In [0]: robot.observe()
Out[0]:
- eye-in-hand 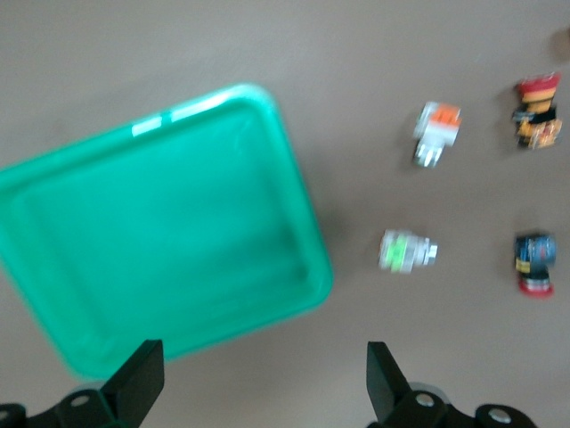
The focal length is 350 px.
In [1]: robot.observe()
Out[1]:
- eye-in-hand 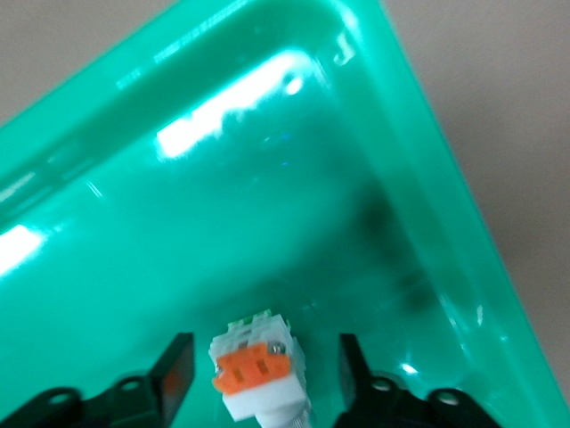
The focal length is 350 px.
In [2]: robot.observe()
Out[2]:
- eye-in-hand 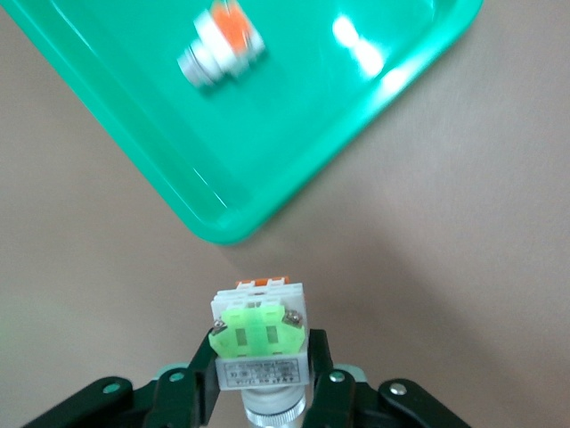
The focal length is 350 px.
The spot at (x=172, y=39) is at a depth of 0.282 meters.
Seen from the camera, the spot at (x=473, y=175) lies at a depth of 0.239 meters.
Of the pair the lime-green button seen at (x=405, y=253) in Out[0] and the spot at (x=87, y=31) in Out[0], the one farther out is the lime-green button seen at (x=405, y=253) in Out[0].
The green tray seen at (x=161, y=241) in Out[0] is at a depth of 0.409 meters.
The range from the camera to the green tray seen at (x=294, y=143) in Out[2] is 0.268 meters.
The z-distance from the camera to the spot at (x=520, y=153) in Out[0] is 0.416 meters.
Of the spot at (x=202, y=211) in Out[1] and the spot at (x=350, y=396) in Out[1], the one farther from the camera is the spot at (x=202, y=211) in Out[1].
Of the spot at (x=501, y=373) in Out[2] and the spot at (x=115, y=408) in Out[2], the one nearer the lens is the spot at (x=115, y=408) in Out[2].
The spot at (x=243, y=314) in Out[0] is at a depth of 0.428 meters.
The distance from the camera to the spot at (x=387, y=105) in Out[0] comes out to 0.389 meters.
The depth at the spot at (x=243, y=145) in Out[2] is 0.279 meters.
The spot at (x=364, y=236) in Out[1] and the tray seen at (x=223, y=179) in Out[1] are 0.073 meters apart.
